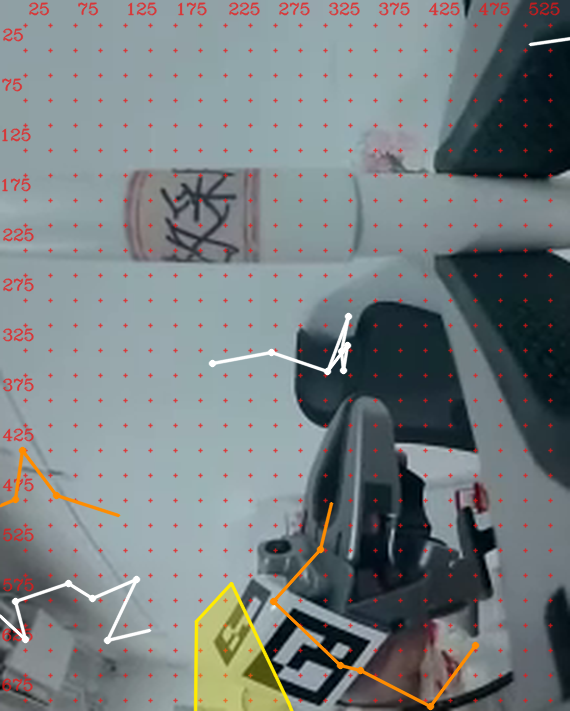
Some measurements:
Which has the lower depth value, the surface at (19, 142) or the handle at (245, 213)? the handle at (245, 213)
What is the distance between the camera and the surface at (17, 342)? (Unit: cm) 107.1 cm
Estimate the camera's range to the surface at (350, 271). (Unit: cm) 96.0 cm
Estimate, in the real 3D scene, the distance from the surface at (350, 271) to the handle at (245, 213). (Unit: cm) 90.8 cm
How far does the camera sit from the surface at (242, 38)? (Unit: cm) 58.4 cm
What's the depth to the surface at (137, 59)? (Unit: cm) 59.5 cm
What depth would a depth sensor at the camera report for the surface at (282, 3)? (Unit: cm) 54.3 cm
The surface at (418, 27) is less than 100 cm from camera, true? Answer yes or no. yes
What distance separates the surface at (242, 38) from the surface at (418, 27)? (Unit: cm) 36.4 cm
